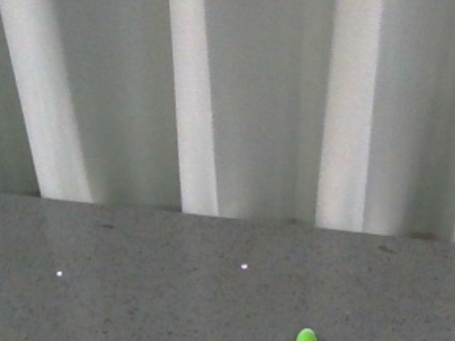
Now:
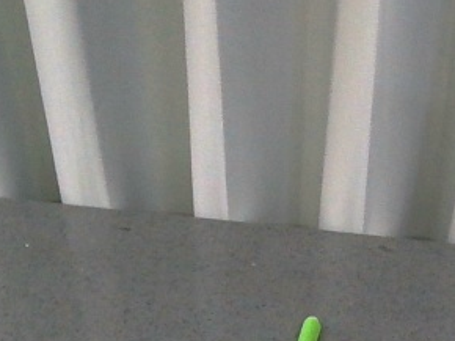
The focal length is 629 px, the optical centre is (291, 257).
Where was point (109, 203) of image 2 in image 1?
[90, 197]
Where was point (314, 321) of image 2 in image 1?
[309, 334]
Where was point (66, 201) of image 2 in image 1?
[45, 195]
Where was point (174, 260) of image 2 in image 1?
[160, 262]
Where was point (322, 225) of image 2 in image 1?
[319, 222]
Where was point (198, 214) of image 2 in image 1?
[186, 210]
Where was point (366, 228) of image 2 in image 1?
[366, 226]
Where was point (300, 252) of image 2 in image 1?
[295, 253]
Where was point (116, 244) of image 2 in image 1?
[98, 243]
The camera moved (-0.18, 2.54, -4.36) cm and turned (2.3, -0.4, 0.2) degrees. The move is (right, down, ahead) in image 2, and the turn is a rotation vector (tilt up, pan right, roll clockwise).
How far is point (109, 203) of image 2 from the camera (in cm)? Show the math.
Same point in image 1: (90, 197)
Lens distortion: small
With the camera's turn undone = (90, 197) rotated by (-2.3, 0.4, -0.2) degrees = (95, 223)
Disparity in y = 223 - 203 = 20 px
Pixels from centre = 223 - 257 = -34 px
Depth = (focal length * move down - pixels from centre * move ahead) / disparity = (629 * 2.54 - (-34) * (-4.36)) / 20 = (1597.66 - 148.24) / 20 = 1449.42 / 20 = 72.5 cm
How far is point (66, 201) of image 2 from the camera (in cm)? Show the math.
Same point in image 1: (45, 195)
Lens distortion: small
With the camera's turn undone = (45, 195) rotated by (-2.3, 0.4, -0.2) degrees = (51, 221)
Disparity in y = 221 - 201 = 20 px
Pixels from centre = 221 - 257 = -36 px
Depth = (focal length * move down - pixels from centre * move ahead) / disparity = (629 * 2.54 - (-36) * (-4.36)) / 20 = (1597.66 - 156.96) / 20 = 1440.7 / 20 = 72.0 cm
